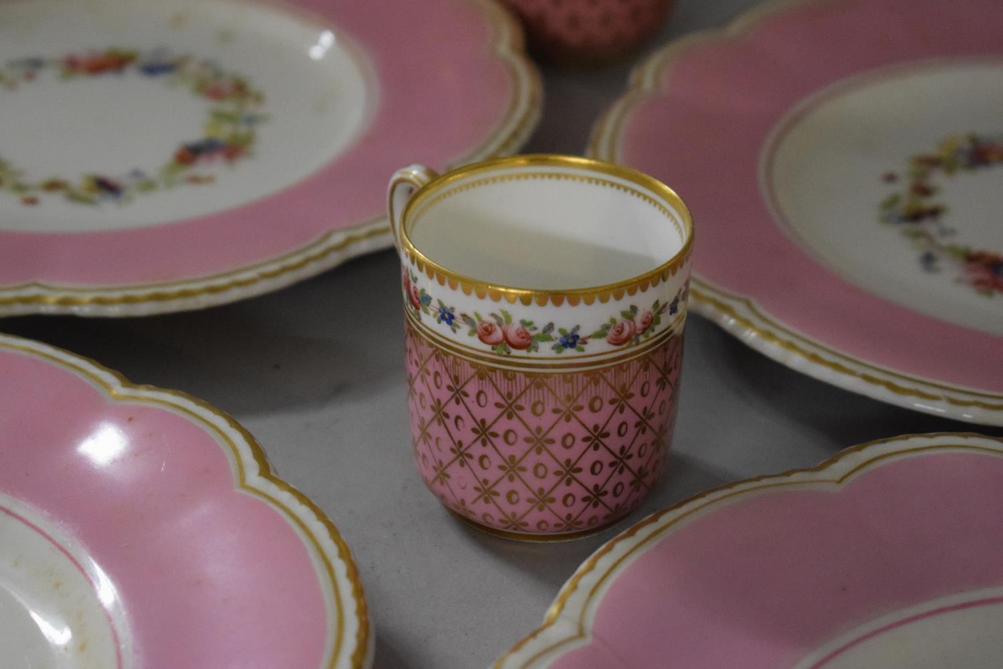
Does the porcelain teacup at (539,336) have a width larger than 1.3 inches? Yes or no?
Yes.
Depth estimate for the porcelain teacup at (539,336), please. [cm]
31.9
